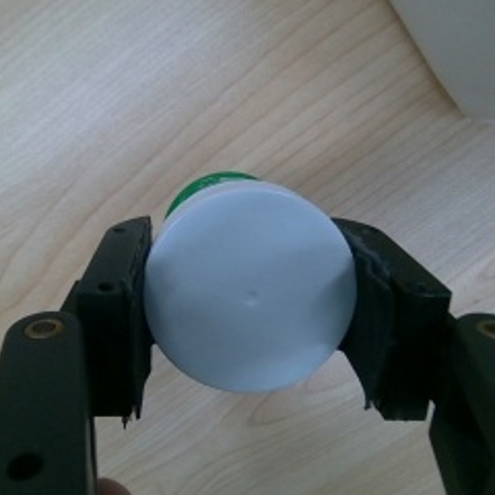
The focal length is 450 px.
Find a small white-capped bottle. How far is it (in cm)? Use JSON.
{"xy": [250, 300], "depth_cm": 7.8}
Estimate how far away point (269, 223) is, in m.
0.076
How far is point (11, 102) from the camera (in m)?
0.170
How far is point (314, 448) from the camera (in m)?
0.204
